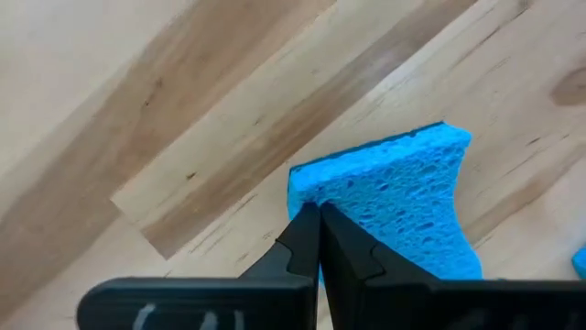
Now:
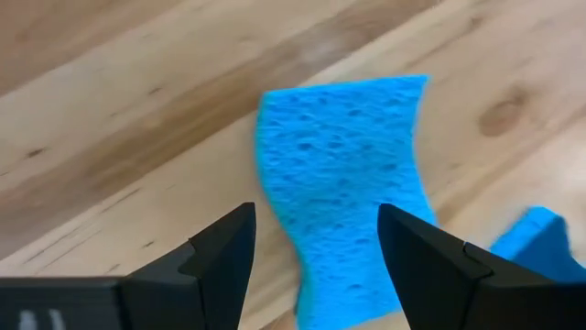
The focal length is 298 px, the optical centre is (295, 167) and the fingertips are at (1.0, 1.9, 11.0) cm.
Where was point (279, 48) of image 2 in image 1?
[342, 71]
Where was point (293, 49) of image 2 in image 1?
[354, 70]
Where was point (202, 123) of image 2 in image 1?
[293, 139]
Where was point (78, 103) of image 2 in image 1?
[212, 139]
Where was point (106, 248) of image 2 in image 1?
[238, 242]
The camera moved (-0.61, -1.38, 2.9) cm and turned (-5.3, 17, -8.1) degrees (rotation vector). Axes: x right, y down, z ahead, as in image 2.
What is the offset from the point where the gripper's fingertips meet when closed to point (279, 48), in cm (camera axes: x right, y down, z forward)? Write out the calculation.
Same point in image 1: (342, 71)
Lens distortion: small
Corrected for the turn = (342, 71) rotated by (5.3, -17, 8.1) degrees = (269, 42)
Parallax in x = 269 - 279 = -10 px
Pixels from centre = 269 - 295 = -26 px
Depth = (focal length * move right - pixels from centre * move ahead) / parallax = (298 * (-0.61) - (-26) * 2.9) / (-10) = (-181.78 - (-75.4)) / (-10) = -106.38 / (-10) = 10.6 cm
Right of the camera = (x - centre x) * depth / focal length = (279 - 295) * 10.6 / 298 = -0.6 cm
Down from the camera = (y - centre y) * depth / focal length = (48 - 167) * 10.6 / 298 = -4.2 cm
Offset = (right, down, depth) - fingertips = (-0.6, -4.2, 10.6) - (1.0, 1.9, 11.0) = (-1.6, -6.1, -0.4) cm
Between the fingers? no
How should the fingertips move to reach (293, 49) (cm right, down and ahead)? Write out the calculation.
Same point in image 1: (354, 70)
Lens distortion: small
Corrected for the turn = (354, 70) rotated by (5.3, -17, 8.1) degrees = (281, 44)
Parallax in x = 281 - 293 = -12 px
Pixels from centre = 281 - 295 = -14 px
Depth = (focal length * move right - pixels from centre * move ahead) / parallax = (298 * (-0.61) - (-14) * 2.9) / (-12) = (-181.78 - (-40.6)) / (-12) = -141.18 / (-12) = 11.8 cm
Right of the camera = (x - centre x) * depth / focal length = (293 - 295) * 11.8 / 298 = -0.1 cm
Down from the camera = (y - centre y) * depth / focal length = (49 - 167) * 11.8 / 298 = -4.7 cm
Offset = (right, down, depth) - fingertips = (-0.1, -4.7, 11.8) - (1.0, 1.9, 11.0) = (-1.1, -6.6, 0.8) cm
Between the fingers? no
